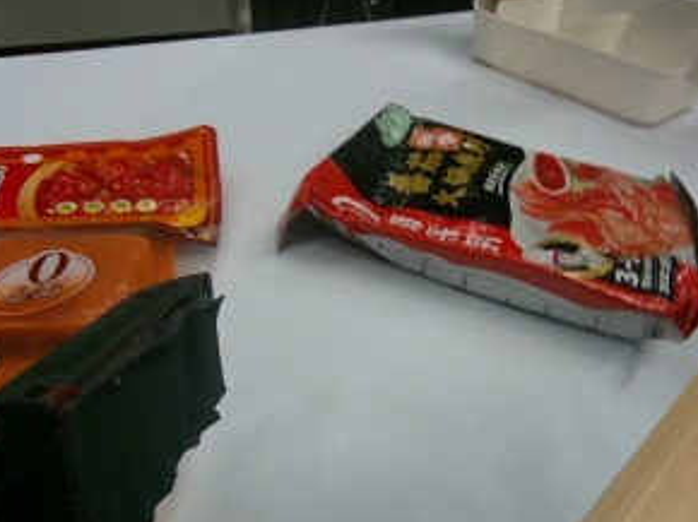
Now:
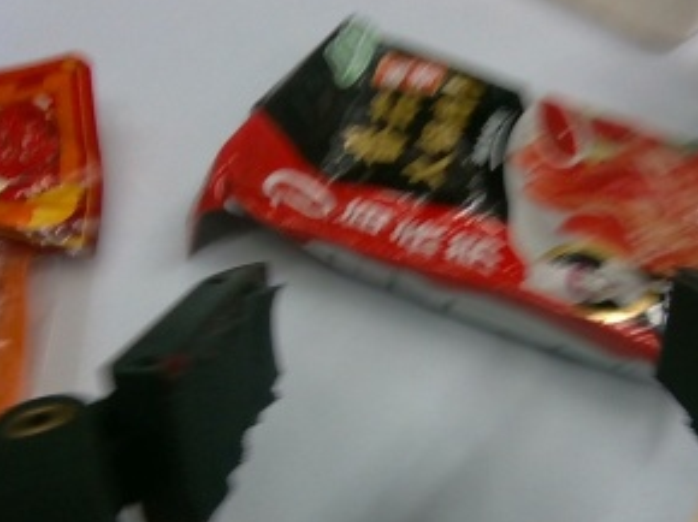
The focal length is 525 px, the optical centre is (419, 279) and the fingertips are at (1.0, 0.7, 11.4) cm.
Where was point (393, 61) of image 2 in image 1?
[424, 129]
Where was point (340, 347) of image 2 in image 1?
[386, 308]
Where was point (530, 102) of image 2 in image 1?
[529, 154]
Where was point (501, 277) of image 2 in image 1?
[504, 254]
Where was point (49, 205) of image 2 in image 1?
[187, 216]
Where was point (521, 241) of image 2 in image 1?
[520, 236]
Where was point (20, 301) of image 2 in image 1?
[170, 270]
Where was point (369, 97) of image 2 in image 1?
[407, 152]
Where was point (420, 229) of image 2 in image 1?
[445, 230]
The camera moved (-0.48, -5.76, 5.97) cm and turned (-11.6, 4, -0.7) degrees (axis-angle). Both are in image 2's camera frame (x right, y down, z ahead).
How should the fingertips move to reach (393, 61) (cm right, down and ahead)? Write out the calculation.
Same point in image 1: (424, 129)
Lens distortion: small
Without the rotation = (424, 129) rotated by (11.6, -4, 0.7) degrees = (389, 5)
Disparity in y = 5 − 61 = -56 px
Pixels from centre = 5 − 279 = -274 px
Depth = (focal length × move down − pixels from centre × move ahead) ÷ disparity = (525 × (-5.76) − (-274) × 5.97) ÷ (-56) = (-3024 − (-1635.78)) ÷ (-56) = -1388.22 ÷ (-56) = 24.8 cm
Right of the camera = (x − centre x) × depth ÷ focal length = (393 − 419) × 24.8 ÷ 525 = -1.2 cm
Down from the camera = (y − centre y) × depth ÷ focal length = (61 − 279) × 24.8 ÷ 525 = -10.3 cm
Offset = (right, down, depth) − fingertips = (-1.2, -10.3, 24.8) − (1.0, 0.7, 11.4) = (-2.2, -11.0, 13.4) cm
Between the fingers? no
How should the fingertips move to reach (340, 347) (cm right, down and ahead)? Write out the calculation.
Same point in image 1: (386, 308)
Lens distortion: small
Without the rotation = (386, 308) rotated by (11.6, -4, 0.7) degrees = (349, 200)
Disparity in y = 200 − 347 = -147 px
Pixels from centre = 200 − 279 = -79 px
Depth = (focal length × move down − pixels from centre × move ahead) ÷ disparity = (525 × (-5.76) − (-79) × 5.97) ÷ (-147) = (-3024 − (-471.63)) ÷ (-147) = -2552.37 ÷ (-147) = 17.4 cm
Right of the camera = (x − centre x) × depth ÷ focal length = (340 − 419) × 17.4 ÷ 525 = -2.6 cm
Down from the camera = (y − centre y) × depth ÷ focal length = (347 − 279) × 17.4 ÷ 525 = 2.3 cm
Offset = (right, down, depth) − fingertips = (-2.6, 2.3, 17.4) − (1.0, 0.7, 11.4) = (-3.6, 1.6, 6.0) cm
Between the fingers? no
